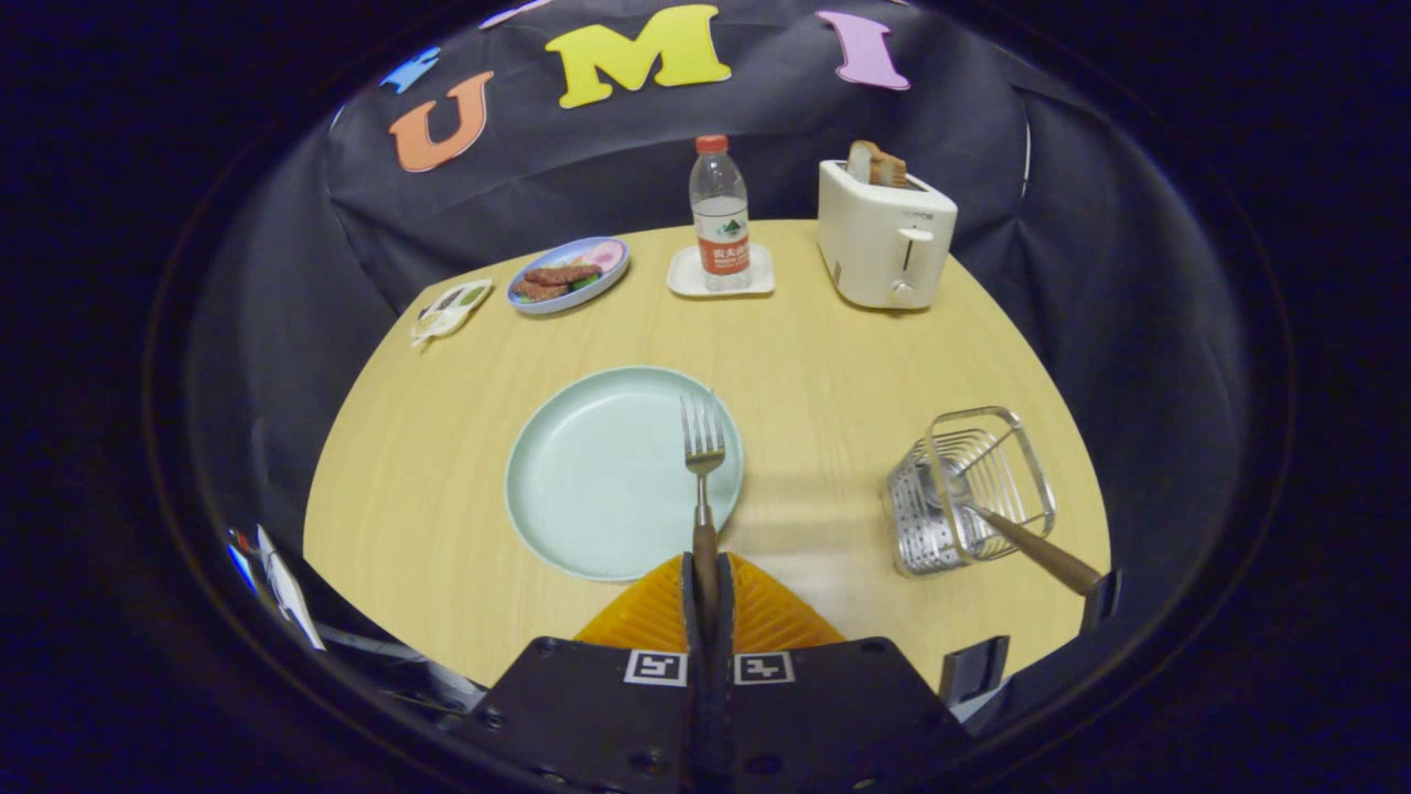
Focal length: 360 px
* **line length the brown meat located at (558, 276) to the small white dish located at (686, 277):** 0.19 m
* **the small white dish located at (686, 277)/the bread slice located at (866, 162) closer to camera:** the bread slice
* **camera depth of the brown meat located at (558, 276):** 0.46 m
